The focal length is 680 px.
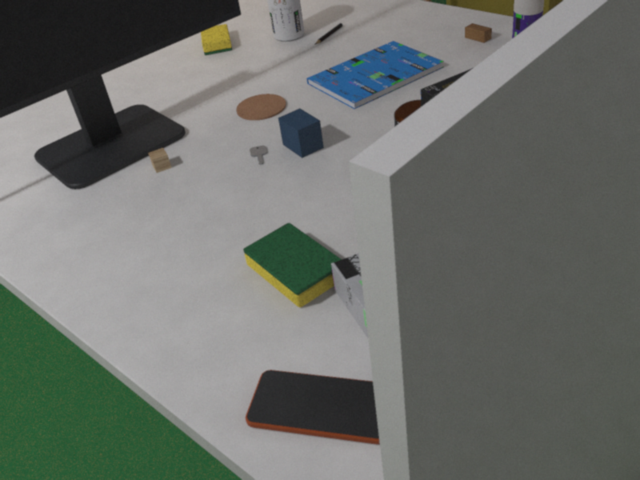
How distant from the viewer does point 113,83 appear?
4.418 feet

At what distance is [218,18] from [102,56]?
0.226 meters

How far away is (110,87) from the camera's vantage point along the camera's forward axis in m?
1.333

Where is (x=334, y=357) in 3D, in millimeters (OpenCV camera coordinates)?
(15, 127, 730)

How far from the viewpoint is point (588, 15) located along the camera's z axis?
0.343 metres

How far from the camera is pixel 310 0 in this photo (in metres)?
1.572

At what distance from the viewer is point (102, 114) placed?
1.122 meters

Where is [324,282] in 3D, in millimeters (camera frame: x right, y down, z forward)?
(5, 50, 799)

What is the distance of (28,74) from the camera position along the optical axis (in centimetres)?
100.4

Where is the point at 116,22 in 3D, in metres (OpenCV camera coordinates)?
(-0.320, -0.342, 1.063)

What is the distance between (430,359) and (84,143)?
0.950 m

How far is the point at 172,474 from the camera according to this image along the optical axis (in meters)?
1.608

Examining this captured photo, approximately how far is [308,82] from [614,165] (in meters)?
0.836

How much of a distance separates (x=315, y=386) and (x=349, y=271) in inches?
5.51

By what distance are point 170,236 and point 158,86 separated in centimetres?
48.8

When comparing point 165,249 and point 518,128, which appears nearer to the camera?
point 518,128

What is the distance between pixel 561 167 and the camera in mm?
391

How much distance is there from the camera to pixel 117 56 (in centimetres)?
108.7

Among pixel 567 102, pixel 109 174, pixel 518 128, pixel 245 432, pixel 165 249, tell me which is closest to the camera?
pixel 518 128

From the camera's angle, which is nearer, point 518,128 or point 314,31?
point 518,128

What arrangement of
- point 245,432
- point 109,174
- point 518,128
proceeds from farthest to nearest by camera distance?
point 109,174, point 245,432, point 518,128

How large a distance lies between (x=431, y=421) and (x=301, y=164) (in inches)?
27.45
